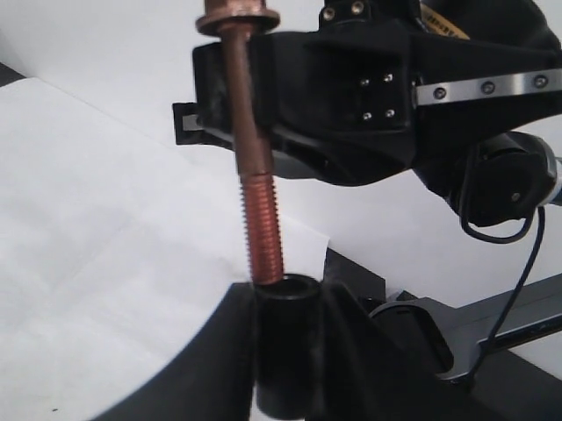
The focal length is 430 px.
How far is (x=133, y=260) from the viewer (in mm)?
510

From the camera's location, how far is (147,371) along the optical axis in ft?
1.373

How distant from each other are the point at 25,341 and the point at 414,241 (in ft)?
1.722

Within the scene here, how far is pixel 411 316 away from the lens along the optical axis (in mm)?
417

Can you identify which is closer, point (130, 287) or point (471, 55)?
point (471, 55)

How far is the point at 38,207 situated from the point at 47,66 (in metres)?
0.261

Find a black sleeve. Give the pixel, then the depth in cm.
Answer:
(285,346), 10.0 cm

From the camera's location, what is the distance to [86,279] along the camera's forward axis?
0.460 metres

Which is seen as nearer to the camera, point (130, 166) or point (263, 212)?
point (263, 212)

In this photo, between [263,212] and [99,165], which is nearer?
[263,212]

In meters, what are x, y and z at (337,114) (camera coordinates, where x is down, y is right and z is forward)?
(-0.026, 0.019, 0.147)

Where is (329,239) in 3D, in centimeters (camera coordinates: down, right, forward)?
(7.9, 7.9, 71.1)

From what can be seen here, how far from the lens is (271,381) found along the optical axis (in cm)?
10.1

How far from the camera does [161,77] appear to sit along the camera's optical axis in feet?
2.027

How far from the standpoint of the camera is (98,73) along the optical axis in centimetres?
63.6

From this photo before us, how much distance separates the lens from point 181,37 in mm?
580

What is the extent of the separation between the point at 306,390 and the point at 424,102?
10.6 cm

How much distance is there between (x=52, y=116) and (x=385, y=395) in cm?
68.0
